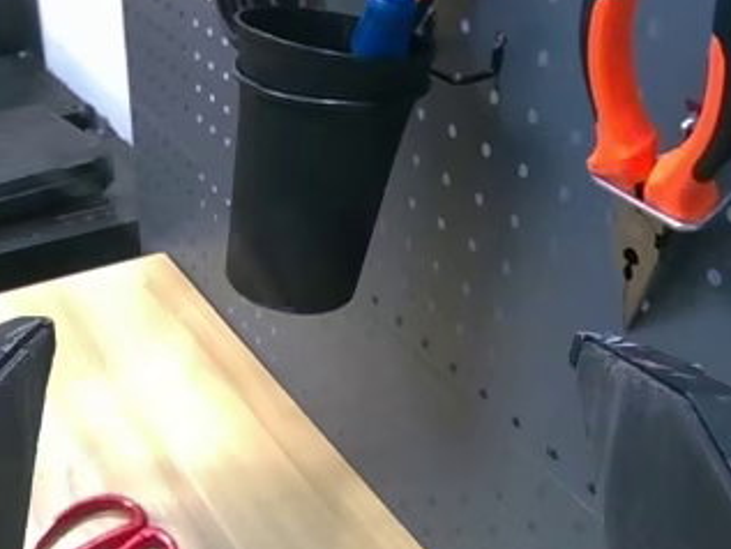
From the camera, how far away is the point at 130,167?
1193mm

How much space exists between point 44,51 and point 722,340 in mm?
1412

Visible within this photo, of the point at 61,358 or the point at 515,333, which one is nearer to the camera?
the point at 515,333

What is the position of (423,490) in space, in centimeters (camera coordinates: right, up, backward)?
(3.3, -12.6, -53.9)

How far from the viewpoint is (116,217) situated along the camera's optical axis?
111.1 cm

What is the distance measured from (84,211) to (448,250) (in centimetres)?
75.9

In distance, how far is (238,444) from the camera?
2.047 ft

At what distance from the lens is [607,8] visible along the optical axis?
27.5 cm

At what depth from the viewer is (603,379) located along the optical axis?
0.12 meters

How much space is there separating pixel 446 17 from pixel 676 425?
0.35m

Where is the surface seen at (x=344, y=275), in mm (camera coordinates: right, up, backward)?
(-10, -1, -403)

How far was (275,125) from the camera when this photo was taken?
0.36 m

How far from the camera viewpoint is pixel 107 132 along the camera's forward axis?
48.75 inches

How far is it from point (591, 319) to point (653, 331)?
3.2 centimetres

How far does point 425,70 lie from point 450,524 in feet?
0.89

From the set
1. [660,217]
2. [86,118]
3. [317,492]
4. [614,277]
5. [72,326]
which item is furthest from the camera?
[86,118]

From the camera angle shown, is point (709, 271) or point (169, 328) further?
point (169, 328)

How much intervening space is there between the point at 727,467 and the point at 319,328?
0.51 metres

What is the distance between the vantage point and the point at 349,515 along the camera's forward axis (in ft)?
1.88

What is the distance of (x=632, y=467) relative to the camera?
0.11 metres

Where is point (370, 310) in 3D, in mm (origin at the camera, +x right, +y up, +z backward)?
(2, -22, -545)

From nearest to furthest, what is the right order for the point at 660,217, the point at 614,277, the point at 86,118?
the point at 660,217 → the point at 614,277 → the point at 86,118
